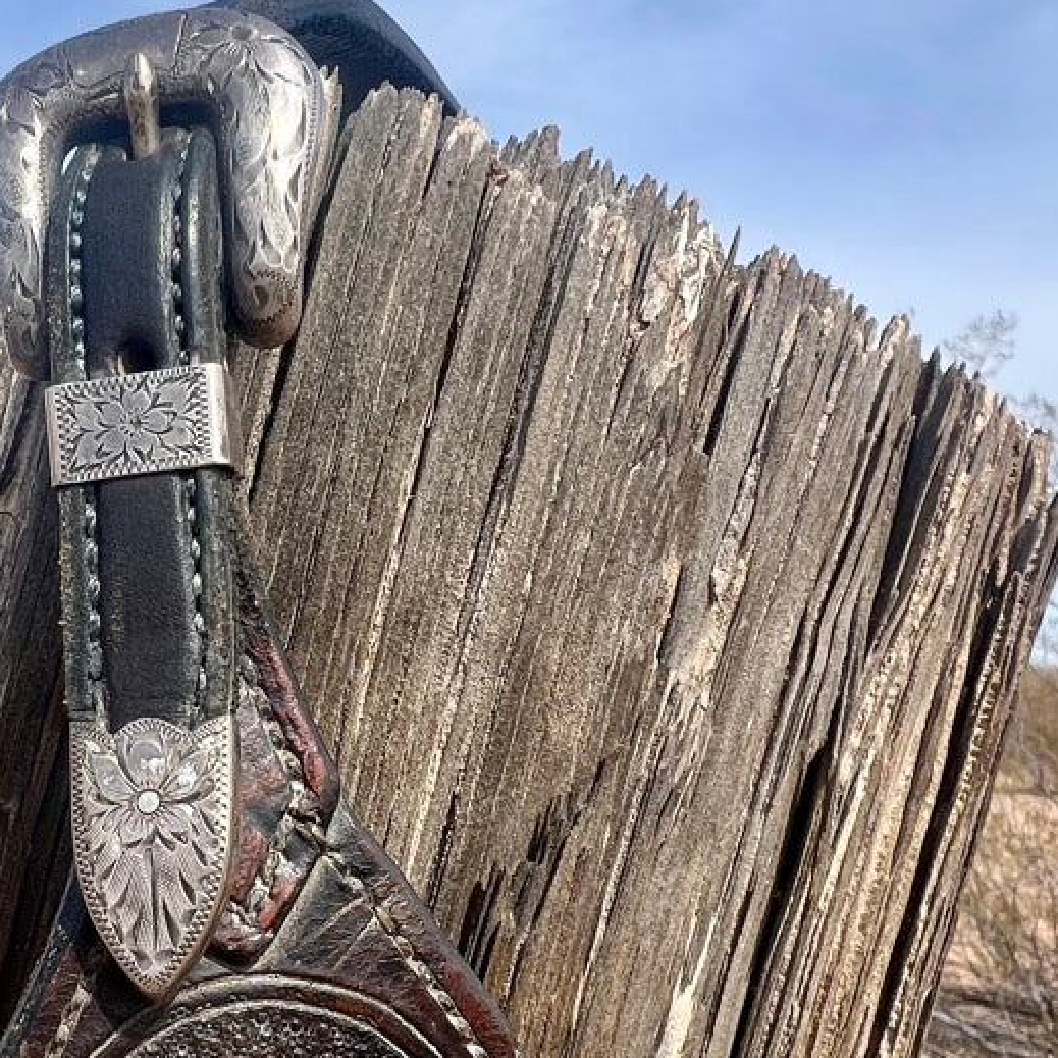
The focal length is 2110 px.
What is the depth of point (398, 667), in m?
0.267
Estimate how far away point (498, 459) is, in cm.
26.8
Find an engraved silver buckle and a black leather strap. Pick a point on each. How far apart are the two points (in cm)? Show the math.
Engraved silver buckle: at (133, 94), depth ≈ 24.3 cm
Black leather strap: at (143, 520), depth ≈ 23.3 cm
Gap across the image ≈ 5.0 cm
Depth gap = 24.3 - 23.3 = 1.0 cm
Total distance = √(gap across the image² + depth gap²) = √(5.0² + 1.0²) = 5.1 cm
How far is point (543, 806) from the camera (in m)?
0.273
